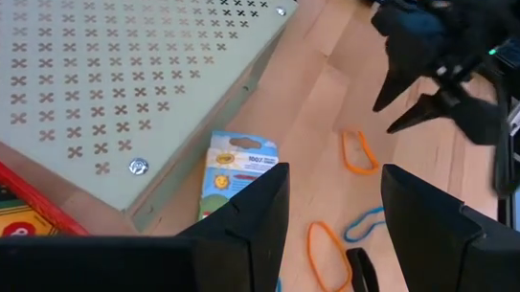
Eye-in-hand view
Is the Crayola box at 242,154 rightward of where the gripper currently is?
No.
I'd like the distance from the camera to the Crayola box at 242,154. No need to be exact. Tell me briefly.
Looks like 31 cm.
